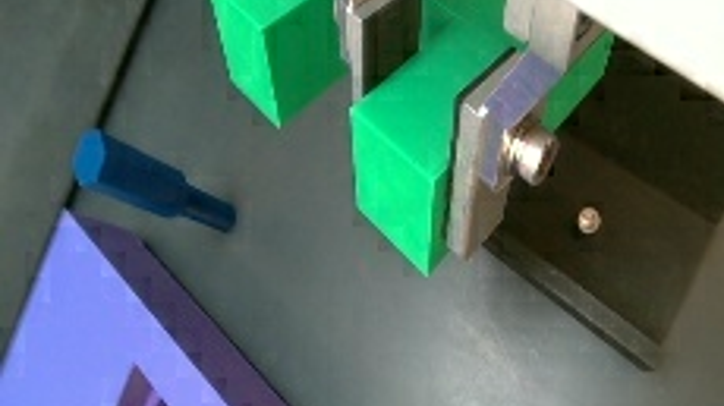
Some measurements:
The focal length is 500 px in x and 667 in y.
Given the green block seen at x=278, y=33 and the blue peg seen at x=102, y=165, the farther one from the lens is the blue peg.
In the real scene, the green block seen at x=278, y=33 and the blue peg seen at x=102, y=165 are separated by 4.9 inches, point to point.
